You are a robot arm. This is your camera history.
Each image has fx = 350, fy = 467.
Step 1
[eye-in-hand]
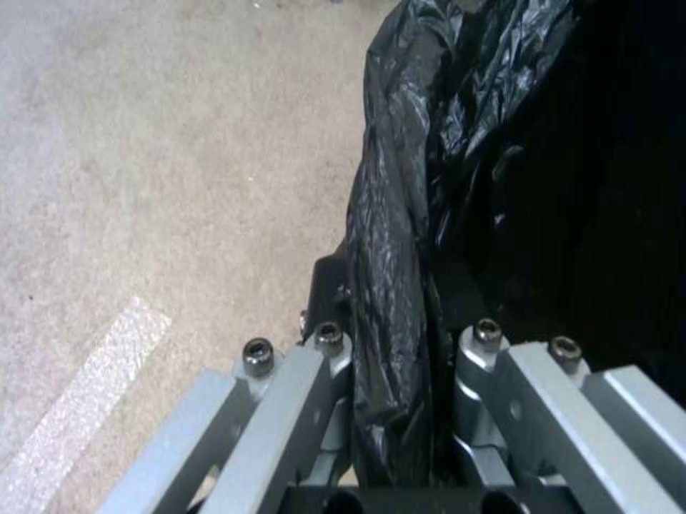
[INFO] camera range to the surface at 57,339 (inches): 12.6
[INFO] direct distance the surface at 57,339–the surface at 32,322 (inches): 1.2
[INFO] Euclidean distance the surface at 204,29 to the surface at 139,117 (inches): 5.0
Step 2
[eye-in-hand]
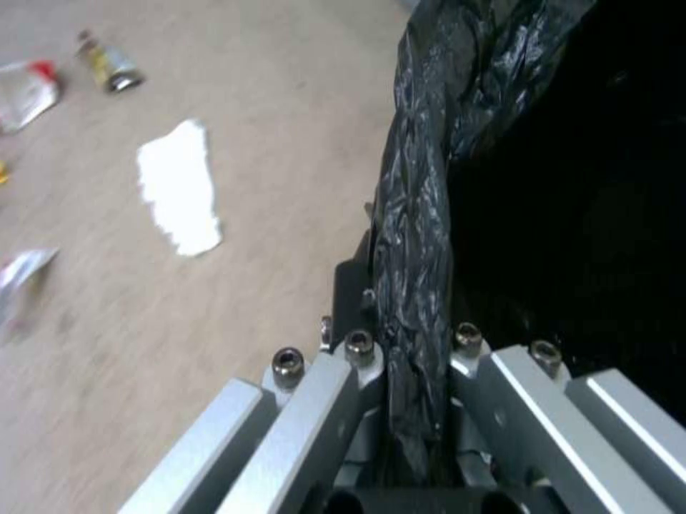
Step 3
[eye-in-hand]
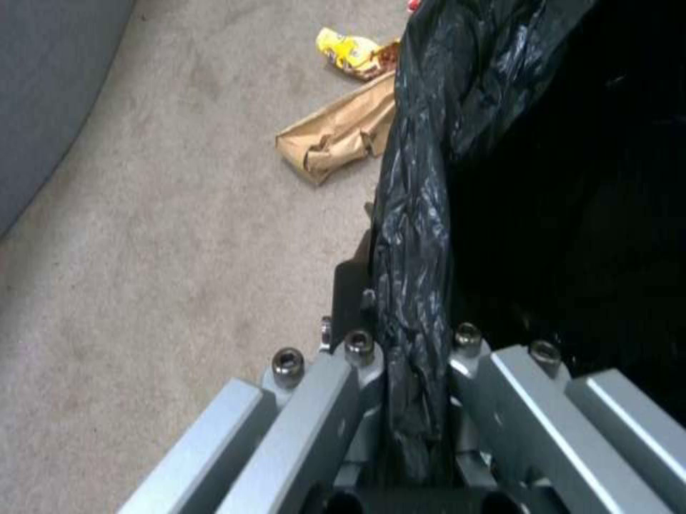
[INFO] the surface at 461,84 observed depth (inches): 5.3
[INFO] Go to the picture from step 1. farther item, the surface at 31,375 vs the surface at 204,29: surface at 204,29
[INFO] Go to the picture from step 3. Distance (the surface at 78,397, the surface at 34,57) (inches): 15.6
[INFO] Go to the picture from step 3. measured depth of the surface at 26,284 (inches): 19.6
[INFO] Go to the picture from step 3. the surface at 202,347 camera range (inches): 16.9
